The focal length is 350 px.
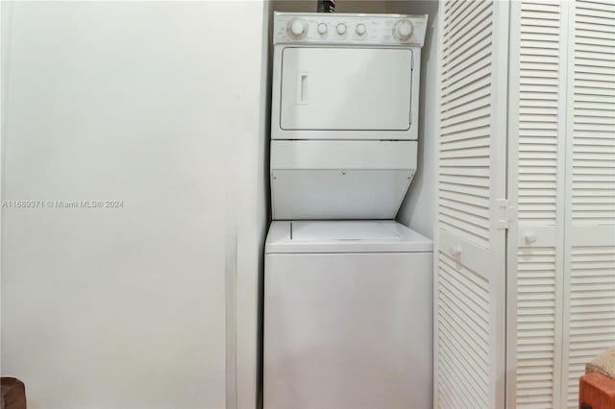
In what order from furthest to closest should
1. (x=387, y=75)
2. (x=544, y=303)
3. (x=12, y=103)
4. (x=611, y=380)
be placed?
(x=387, y=75), (x=12, y=103), (x=544, y=303), (x=611, y=380)

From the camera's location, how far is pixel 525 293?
102 centimetres

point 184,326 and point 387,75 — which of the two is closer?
point 184,326

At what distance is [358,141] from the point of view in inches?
68.4

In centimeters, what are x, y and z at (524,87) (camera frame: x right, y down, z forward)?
(62, -34, 100)

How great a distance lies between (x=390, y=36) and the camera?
1682 mm

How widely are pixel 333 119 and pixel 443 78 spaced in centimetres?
53

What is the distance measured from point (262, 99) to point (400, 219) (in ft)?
3.57

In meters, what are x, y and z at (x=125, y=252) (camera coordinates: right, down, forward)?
(-0.70, 0.19, 1.33)

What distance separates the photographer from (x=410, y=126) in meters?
1.74

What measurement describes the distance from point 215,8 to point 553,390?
1.69m

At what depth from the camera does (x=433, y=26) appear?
1685mm

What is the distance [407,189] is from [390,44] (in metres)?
0.76

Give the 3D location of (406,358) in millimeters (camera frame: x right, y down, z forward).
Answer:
(436, 676, 1520)

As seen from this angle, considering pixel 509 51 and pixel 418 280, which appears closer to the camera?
pixel 509 51

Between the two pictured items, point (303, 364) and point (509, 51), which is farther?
point (303, 364)

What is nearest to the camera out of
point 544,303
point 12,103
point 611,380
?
point 611,380

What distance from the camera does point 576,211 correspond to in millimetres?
969

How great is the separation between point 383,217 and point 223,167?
1.10m

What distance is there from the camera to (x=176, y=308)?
4.42 feet

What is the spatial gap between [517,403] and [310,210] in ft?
4.18

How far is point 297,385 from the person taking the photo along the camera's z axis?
1499 mm

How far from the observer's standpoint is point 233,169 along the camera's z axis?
1361mm
